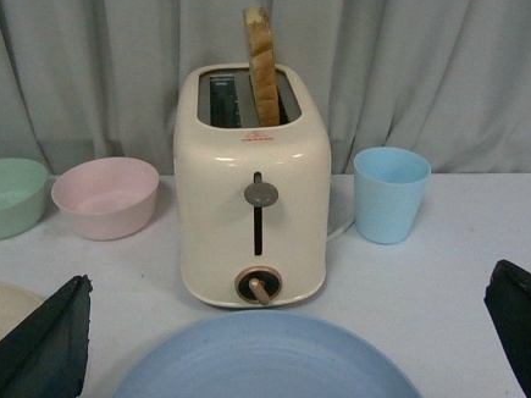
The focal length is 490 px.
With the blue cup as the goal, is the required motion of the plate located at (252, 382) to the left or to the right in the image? right
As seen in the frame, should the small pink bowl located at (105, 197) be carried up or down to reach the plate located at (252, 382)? down
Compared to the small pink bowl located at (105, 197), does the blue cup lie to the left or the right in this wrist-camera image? right
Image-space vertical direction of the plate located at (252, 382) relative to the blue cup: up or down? down
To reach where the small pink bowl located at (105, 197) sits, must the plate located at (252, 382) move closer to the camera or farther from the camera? farther
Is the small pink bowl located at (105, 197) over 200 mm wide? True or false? False
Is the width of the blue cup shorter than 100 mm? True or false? True
